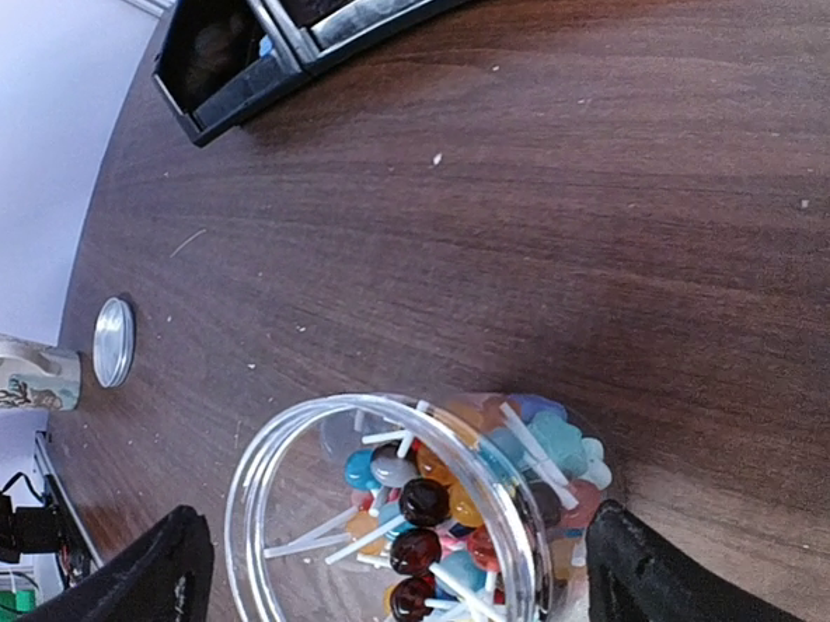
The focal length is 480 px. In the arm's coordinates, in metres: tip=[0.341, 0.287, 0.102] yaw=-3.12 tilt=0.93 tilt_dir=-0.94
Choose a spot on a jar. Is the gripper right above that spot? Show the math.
Jar: pixel (289, 489)
Spot straight below the gripper: (469, 513)
Offset right in the picture: about -0.137 m
Offset up in the picture: about -0.009 m (as if seen from straight overhead; perspective puts the point's pixel above the landing spot)
Picture right, in the arm's axes = (cos(yaw), sin(yaw)) = (cos(-3.12), sin(-3.12)) = (-1.000, -0.022)
Picture up, in the arm's axes = (-sin(yaw), cos(yaw)) = (0.022, -1.000)
Move = offset right * picture right + offset up * picture up = -0.137 * (-1.000, -0.022) + (-0.009) * (0.022, -1.000) = (0.137, 0.012) m
Goal = tip + move = (0.341, 0.287) + (0.137, 0.012) = (0.478, 0.299) m
Distance to move = sqrt(0.137^2 + 0.012^2) = 0.138 m
Lined up (within 0.02 m)? 0.138 >= 0.02, so no
